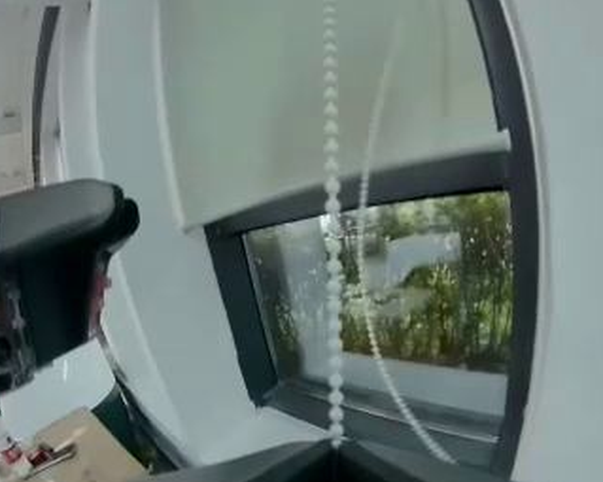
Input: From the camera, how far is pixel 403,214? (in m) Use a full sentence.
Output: The camera sees pixel 403,214 at a depth of 0.630 m.
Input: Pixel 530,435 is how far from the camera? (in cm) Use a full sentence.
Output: The camera is separated from pixel 530,435 by 28.3 cm.
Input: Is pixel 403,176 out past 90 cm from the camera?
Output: no
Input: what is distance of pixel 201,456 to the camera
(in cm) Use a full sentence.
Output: The distance between the lens and pixel 201,456 is 67.8 cm.
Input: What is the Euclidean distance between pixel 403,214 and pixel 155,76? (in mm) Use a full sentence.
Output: Pixel 403,214 and pixel 155,76 sit about 760 mm from each other.
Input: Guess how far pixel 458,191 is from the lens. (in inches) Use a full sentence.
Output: Measured from the camera, pixel 458,191 is 15.7 in away.
